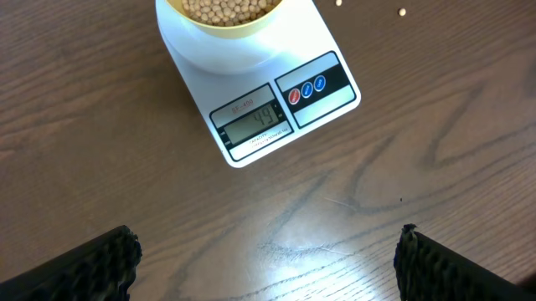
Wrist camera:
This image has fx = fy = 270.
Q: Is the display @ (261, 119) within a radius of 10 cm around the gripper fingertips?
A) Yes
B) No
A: B
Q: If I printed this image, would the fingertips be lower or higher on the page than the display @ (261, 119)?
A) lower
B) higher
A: A
